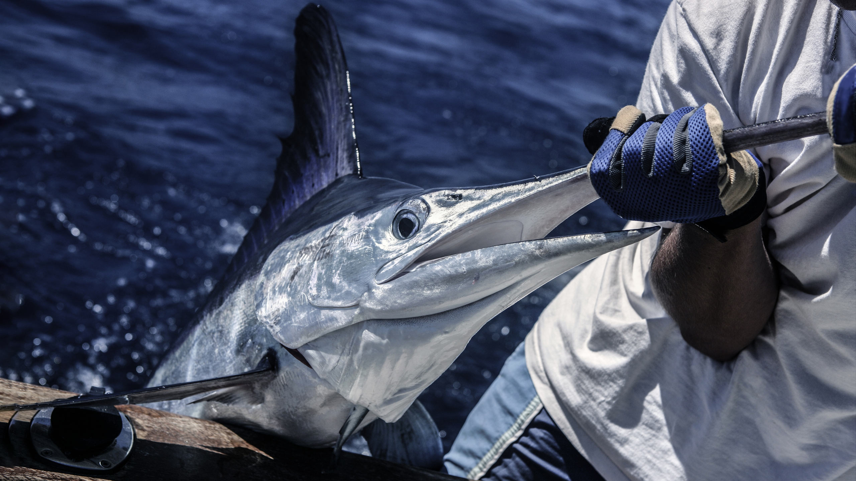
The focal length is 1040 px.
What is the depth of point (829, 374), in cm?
98.8
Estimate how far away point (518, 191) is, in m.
0.92
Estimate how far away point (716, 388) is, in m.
1.08
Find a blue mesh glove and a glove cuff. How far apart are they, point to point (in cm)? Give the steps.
Blue mesh glove: pixel (677, 170), depth ≈ 84.4 cm
Glove cuff: pixel (740, 213), depth ≈ 92.0 cm
Difference in the image plane ≈ 8.1 cm
Depth difference = 92.0 − 84.4 = 7.6 cm
Total distance = √(difference in the image plane² + depth difference²) = √(8.1² + 7.6²) = 11.1 cm
